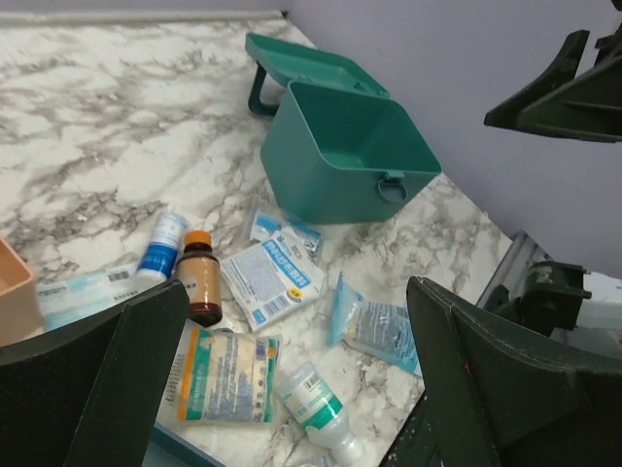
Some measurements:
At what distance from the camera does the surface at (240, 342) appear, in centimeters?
36.8 cm
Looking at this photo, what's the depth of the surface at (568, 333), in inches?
26.6 in
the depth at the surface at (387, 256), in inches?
22.9 in
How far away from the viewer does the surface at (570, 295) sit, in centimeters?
46.9 cm
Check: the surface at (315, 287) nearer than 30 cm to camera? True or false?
False
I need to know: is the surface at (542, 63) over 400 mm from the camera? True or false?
True
